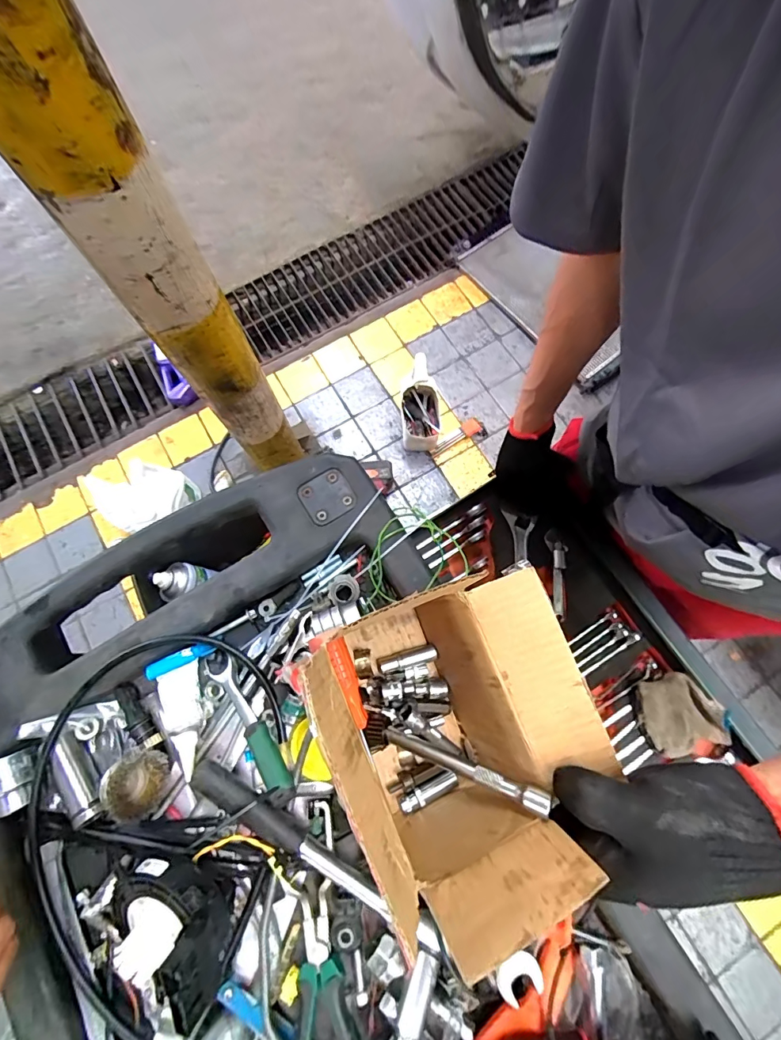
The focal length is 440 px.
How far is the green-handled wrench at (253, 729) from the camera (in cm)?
38.7
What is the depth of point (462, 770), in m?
0.317
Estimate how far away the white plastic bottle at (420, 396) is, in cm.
137.6
